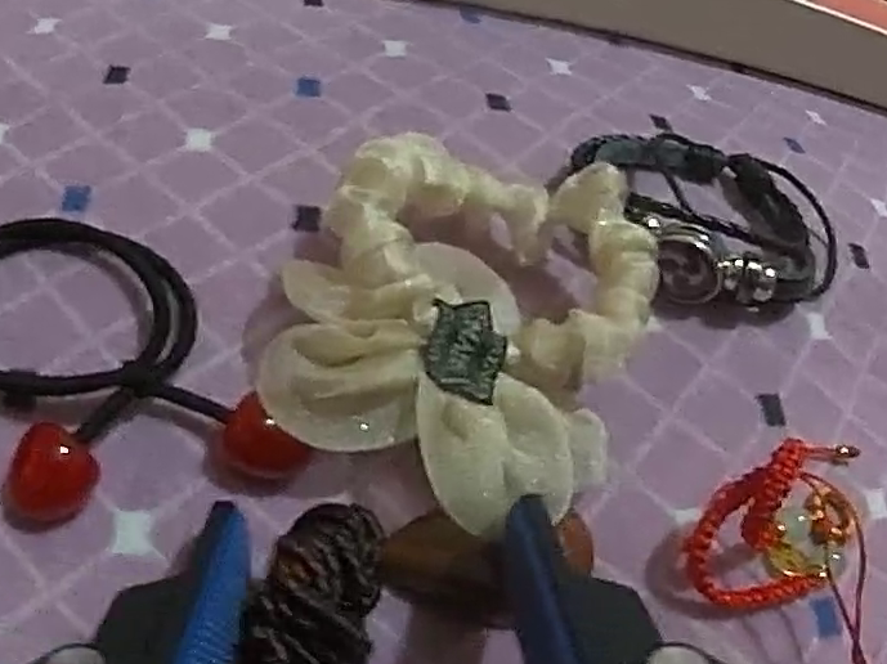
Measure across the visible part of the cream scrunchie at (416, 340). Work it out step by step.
Actual size ≈ 6.5 cm
Edge pixels: (281, 273), (616, 371)
Apparent size = √((616 - 281)² + (371 - 273)²) = 349 px
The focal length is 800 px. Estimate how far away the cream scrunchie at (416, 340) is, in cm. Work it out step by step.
Depth = focal length × actual size / apparent size = 800 × 6.5 / 349 = 14.9 cm
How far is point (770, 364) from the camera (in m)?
0.173
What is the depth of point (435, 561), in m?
0.127
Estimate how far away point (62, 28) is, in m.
0.216
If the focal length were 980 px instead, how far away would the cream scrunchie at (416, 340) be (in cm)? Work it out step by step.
Depth = focal length × actual size / apparent size = 980 × 6.5 / 349 = 18.3 cm
